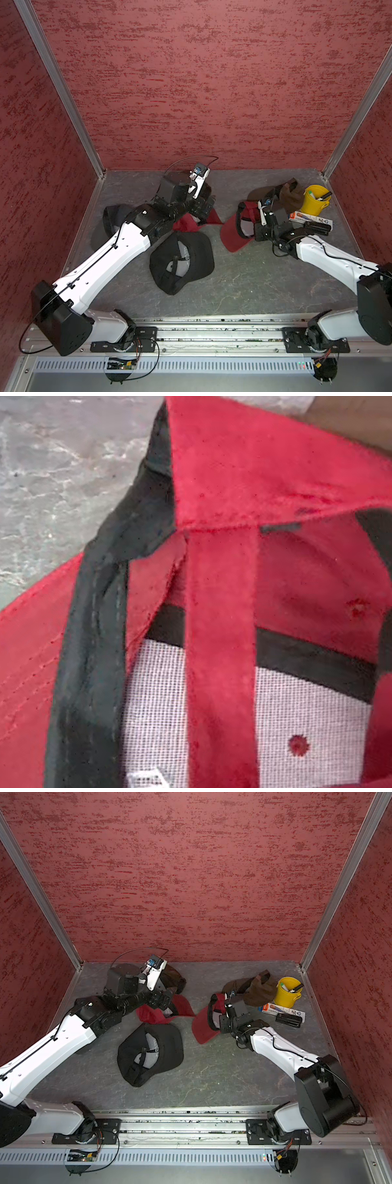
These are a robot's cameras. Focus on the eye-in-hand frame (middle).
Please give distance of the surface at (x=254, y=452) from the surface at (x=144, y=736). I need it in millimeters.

Best guess: 111 millimeters.

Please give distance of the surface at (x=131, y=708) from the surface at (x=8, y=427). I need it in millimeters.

Best guess: 156 millimeters.

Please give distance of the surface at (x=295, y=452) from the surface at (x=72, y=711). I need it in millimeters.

Best guess: 102 millimeters.

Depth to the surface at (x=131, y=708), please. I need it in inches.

Depth: 8.0 inches.

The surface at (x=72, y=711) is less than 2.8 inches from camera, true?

No

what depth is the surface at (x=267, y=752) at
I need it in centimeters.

That's 20.0 centimeters.

